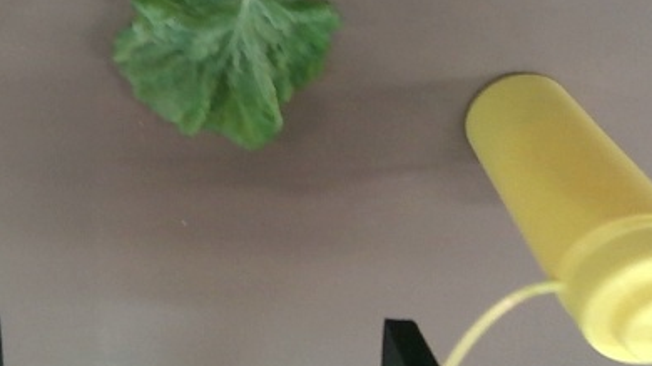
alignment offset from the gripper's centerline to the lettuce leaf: Right 0.7 centimetres and up 8.3 centimetres
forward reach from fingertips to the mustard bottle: 11.4 centimetres
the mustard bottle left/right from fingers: Right 16.7 centimetres
